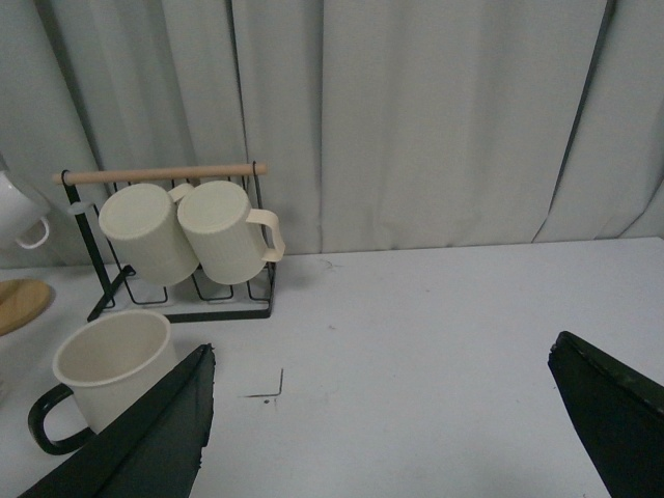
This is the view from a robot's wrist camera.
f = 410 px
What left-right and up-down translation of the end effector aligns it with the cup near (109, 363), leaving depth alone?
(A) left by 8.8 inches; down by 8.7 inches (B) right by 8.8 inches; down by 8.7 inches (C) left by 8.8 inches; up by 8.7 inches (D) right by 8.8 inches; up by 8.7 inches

A

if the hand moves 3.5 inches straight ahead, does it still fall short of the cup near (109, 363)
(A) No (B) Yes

B

